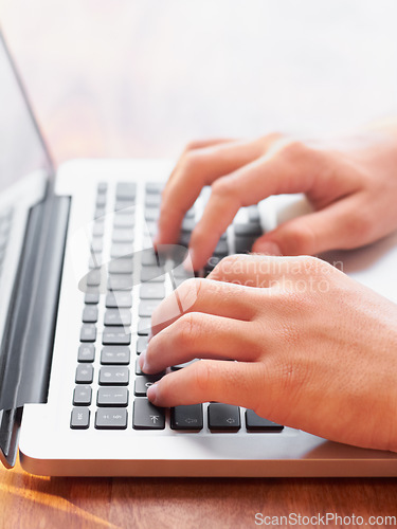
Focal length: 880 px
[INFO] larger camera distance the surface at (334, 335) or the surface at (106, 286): the surface at (106, 286)
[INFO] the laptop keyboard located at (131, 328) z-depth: 51.1 centimeters
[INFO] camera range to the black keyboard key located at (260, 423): 45.8 centimeters
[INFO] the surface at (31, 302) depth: 53.0 centimeters
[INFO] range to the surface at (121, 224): 58.1 centimeters
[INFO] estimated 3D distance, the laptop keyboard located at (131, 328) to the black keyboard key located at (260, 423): 10.0 centimeters
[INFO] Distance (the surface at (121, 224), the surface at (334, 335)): 18.1 centimeters
